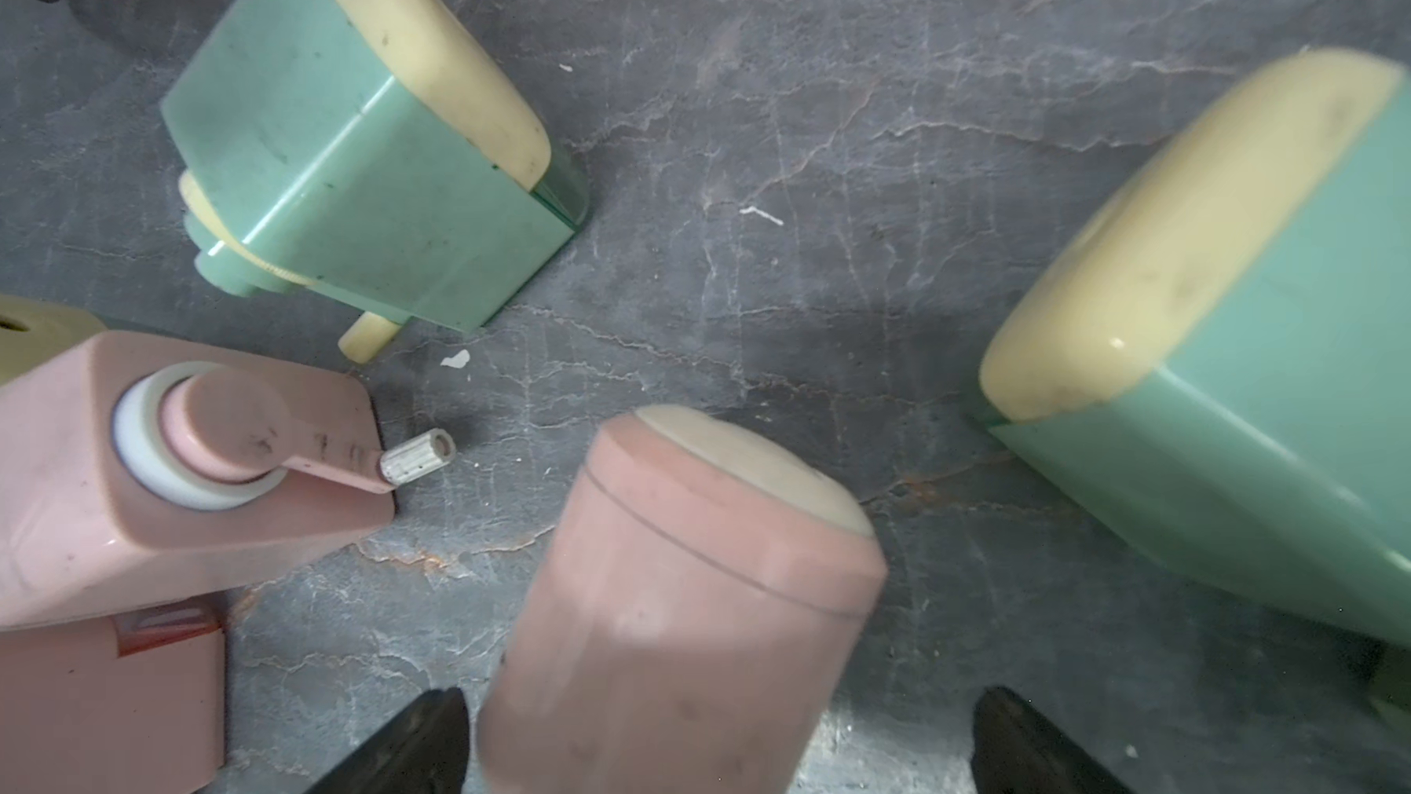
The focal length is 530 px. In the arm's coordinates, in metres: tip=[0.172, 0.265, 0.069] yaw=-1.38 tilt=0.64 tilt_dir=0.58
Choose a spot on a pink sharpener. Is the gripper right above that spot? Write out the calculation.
Pink sharpener: at (680, 623)
Spot straight below the gripper: (720, 715)
Gap right in the image ~ 0.001 m
Gap up in the image ~ 0.020 m
Image right, in the arm's axes = (cos(yaw), sin(yaw)) = (cos(-1.38), sin(-1.38)) = (0.190, -0.982)
Image up, in the arm's axes = (-sin(yaw), cos(yaw)) = (0.982, 0.190)
Move = gap right * image right + gap up * image up = 0.001 * (0.190, -0.982) + 0.020 * (0.982, 0.190) = (0.020, 0.003) m
Goal = tip + move = (0.172, 0.265) + (0.020, 0.003) = (0.192, 0.268) m
Length of the move = sqrt(0.020**2 + 0.003**2) = 0.02022 m
Lined up (within 0.02 m)? 0.02022 >= 0.02, so no
